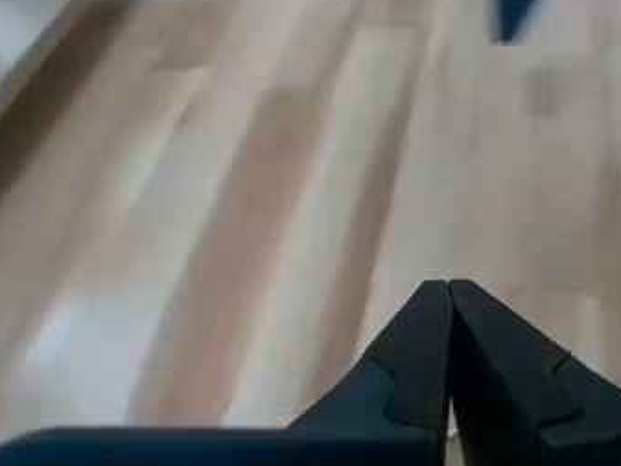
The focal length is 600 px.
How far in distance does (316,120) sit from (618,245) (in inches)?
6.31

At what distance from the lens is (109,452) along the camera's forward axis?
3.7cm

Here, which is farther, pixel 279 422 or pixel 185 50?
pixel 185 50

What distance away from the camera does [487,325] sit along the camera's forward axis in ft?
0.270

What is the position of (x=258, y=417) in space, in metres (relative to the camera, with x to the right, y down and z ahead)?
(-0.018, 0.066, 0.223)

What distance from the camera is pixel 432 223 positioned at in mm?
250

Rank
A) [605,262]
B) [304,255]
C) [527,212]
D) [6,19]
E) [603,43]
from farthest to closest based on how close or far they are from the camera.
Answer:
[6,19] → [603,43] → [304,255] → [527,212] → [605,262]

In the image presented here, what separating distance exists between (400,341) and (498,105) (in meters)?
0.230

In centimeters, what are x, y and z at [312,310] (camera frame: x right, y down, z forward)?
(0.2, 3.1, 24.2)

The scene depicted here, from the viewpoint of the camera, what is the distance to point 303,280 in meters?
0.252

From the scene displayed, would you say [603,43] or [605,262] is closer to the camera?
[605,262]

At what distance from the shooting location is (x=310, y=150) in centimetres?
29.7

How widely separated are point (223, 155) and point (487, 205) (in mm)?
137

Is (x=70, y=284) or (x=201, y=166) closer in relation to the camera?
(x=70, y=284)

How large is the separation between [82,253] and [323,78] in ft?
0.491

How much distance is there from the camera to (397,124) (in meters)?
0.291

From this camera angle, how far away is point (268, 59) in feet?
1.151

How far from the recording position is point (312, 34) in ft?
1.165

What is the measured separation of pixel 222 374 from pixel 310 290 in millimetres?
47

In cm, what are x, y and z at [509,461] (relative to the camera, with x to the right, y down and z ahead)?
(2.3, 2.6, 6.7)

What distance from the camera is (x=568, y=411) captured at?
5.9cm

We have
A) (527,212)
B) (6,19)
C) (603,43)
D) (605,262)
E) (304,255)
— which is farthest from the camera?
(6,19)

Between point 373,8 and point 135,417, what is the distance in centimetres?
25.7
